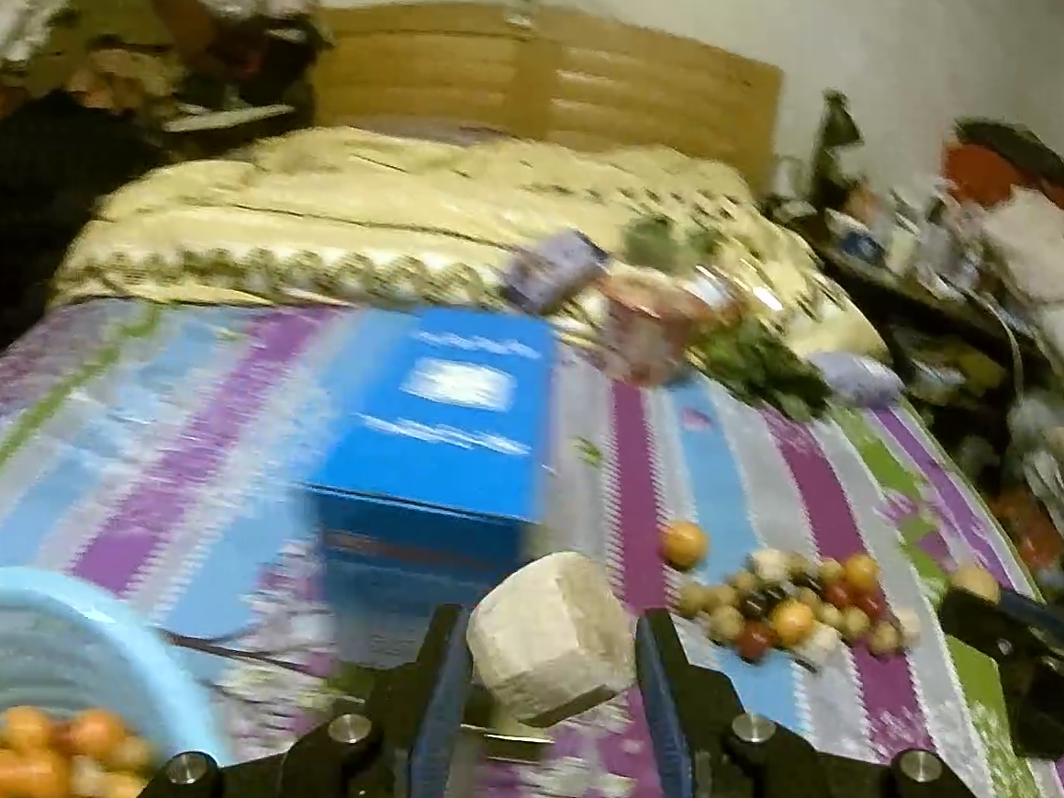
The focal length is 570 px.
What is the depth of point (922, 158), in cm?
142.8
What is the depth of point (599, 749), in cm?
30.8
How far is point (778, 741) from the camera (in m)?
0.070
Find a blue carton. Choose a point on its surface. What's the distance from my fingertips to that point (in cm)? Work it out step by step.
Where the fingertips would meet: pixel (559, 628), depth ~ 13.1 cm
Blue carton: pixel (431, 478), depth ~ 19.1 cm
Forward = object depth - fingertip depth = 19.1 - 13.1 = 6.0 cm
Right of the fingertips ~ -4.4 cm
Down from the fingertips ~ -3.5 cm
Distance = sqrt(forward**2 + right**2 + down**2) = sqrt(6.0**2 + (-4.4)**2 + (-3.5)**2) = 8.2 cm
